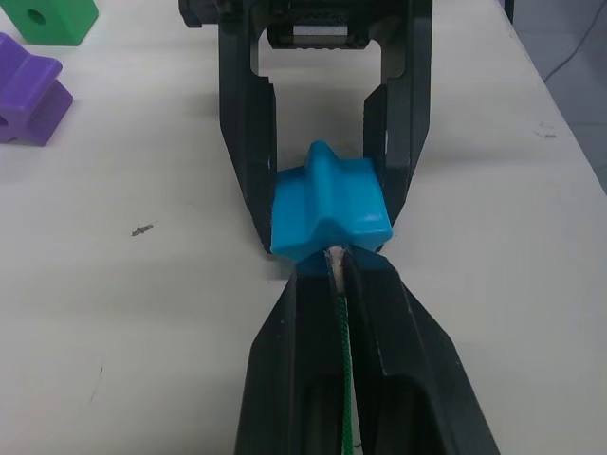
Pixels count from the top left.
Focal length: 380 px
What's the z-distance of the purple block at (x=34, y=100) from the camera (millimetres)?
Roughly 138 millimetres
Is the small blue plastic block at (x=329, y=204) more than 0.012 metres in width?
Yep
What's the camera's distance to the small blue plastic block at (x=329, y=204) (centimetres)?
Roughly 9.6 centimetres
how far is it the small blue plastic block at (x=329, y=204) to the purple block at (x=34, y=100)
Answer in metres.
Roughly 0.122 metres
